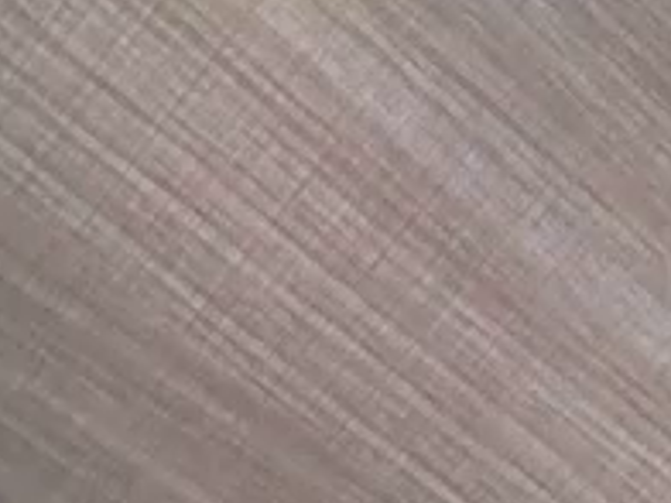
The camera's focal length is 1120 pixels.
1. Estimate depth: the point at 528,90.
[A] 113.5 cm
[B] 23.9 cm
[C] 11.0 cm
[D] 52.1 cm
B
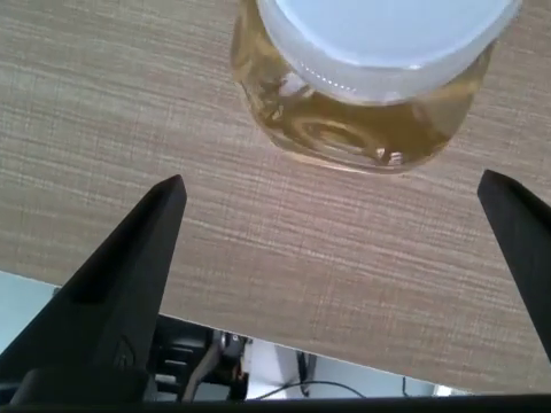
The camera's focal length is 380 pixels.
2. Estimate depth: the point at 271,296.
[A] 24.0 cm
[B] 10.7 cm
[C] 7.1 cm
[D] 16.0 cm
A
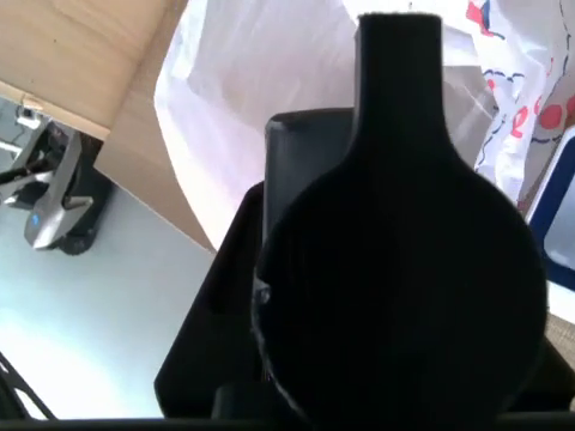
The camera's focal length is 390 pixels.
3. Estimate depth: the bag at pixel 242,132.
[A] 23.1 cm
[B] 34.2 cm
B
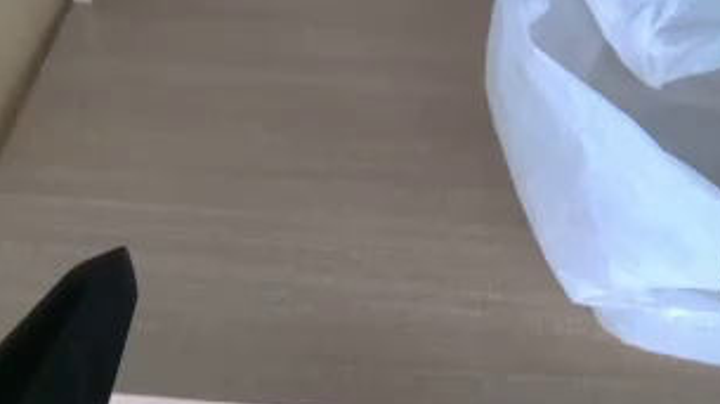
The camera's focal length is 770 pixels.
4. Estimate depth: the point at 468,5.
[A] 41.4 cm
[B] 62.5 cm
B
